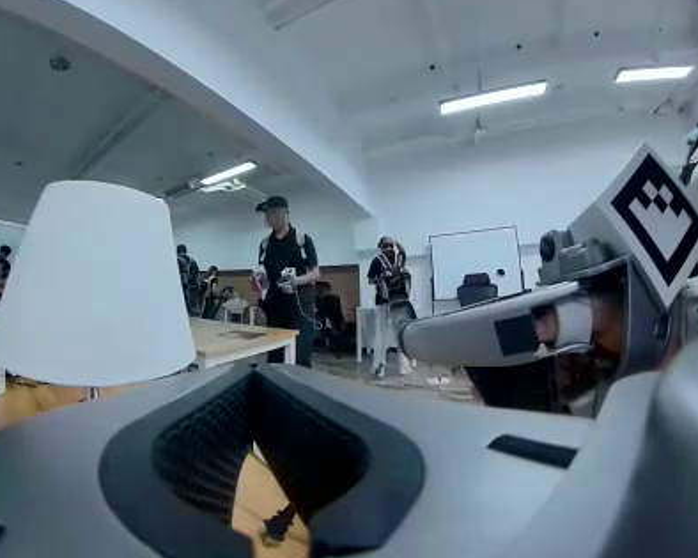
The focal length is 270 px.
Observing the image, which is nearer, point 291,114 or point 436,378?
point 291,114

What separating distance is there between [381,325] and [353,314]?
31.21 inches

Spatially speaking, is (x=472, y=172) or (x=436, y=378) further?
(x=472, y=172)

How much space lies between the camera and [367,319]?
3.895 meters

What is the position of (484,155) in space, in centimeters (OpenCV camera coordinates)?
(209.0, -171.2, 375.4)

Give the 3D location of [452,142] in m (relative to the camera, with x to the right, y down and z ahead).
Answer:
(1.666, -1.963, 3.840)

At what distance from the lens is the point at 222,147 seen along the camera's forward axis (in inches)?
136.58

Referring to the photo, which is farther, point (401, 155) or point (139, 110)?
point (401, 155)

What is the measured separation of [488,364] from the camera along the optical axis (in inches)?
5.60

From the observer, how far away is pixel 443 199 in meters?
3.949

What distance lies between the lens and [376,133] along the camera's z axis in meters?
3.755

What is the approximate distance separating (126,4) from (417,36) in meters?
2.713

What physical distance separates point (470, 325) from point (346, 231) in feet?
14.265

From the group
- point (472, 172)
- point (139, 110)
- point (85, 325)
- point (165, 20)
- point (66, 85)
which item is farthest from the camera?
point (472, 172)

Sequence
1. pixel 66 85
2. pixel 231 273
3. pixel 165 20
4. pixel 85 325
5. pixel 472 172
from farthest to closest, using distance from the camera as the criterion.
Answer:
pixel 231 273, pixel 472 172, pixel 66 85, pixel 165 20, pixel 85 325

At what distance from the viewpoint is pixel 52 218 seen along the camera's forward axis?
12.1 centimetres

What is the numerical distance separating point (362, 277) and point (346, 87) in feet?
8.838

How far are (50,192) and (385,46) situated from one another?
3.272m

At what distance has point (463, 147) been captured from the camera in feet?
12.575

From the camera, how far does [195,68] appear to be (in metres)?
0.986

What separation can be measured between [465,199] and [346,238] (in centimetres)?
188.1

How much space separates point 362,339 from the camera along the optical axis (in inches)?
155.19

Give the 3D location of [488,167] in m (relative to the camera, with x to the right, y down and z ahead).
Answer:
(2.103, -1.517, 3.751)
